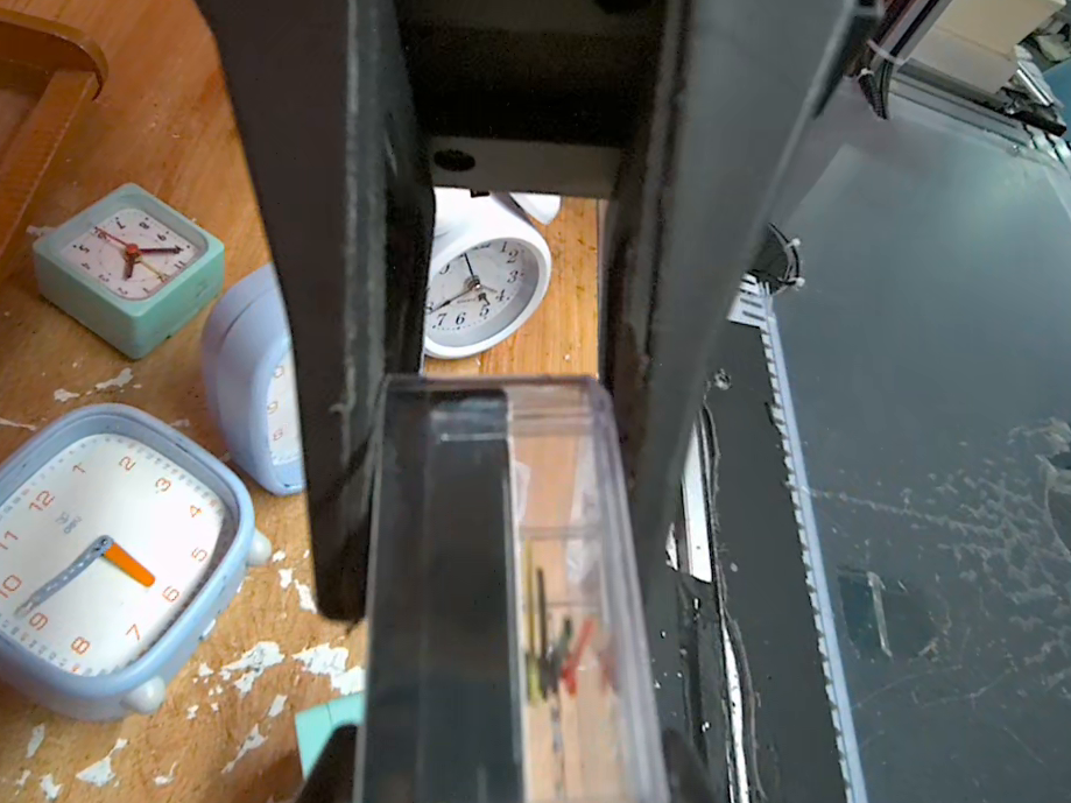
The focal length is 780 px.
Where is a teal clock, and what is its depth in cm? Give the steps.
Location: (127, 263)
Opposite edges: (86, 325), (171, 207)
Apparent size = sqrt((171 - 86)**2 + (325 - 207)**2) = 145 px
True size ~ 6.5 cm
Depth = focal length * true size / apparent size = 780 * 6.5 / 145 = 35.0 cm
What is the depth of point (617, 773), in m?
0.08
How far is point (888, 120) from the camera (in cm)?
75.3
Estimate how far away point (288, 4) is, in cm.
10.0
